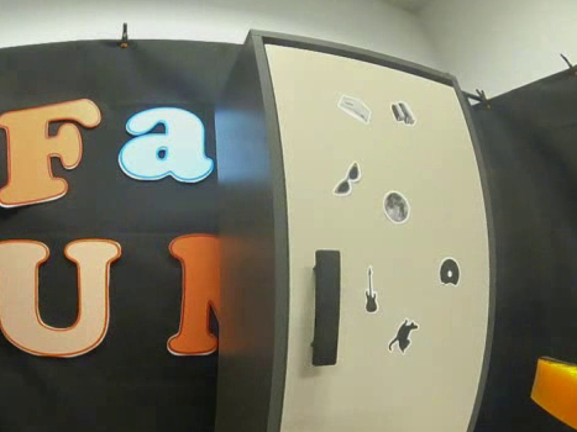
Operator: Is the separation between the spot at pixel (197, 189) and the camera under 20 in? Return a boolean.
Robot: False
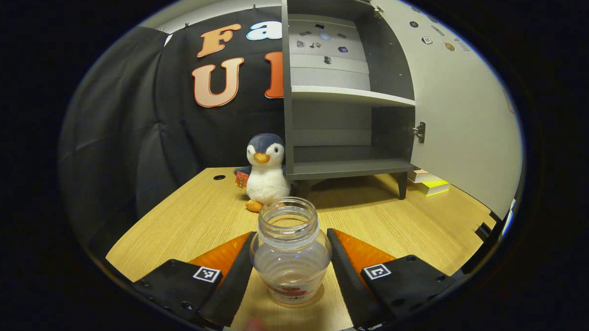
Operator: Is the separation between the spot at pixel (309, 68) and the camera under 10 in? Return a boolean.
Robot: False
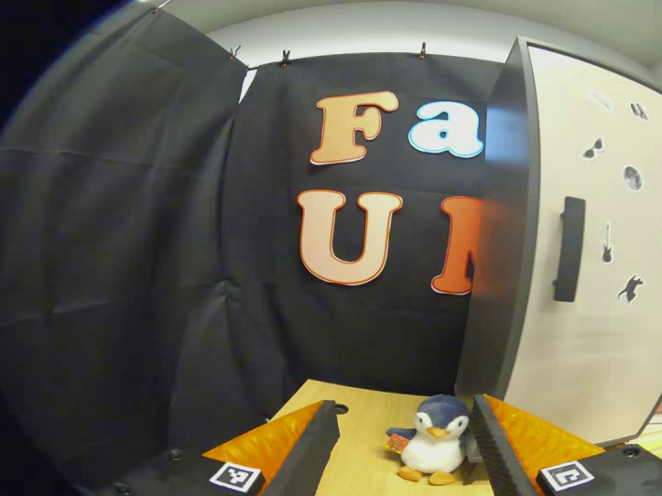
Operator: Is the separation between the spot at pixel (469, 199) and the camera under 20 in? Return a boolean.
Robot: False
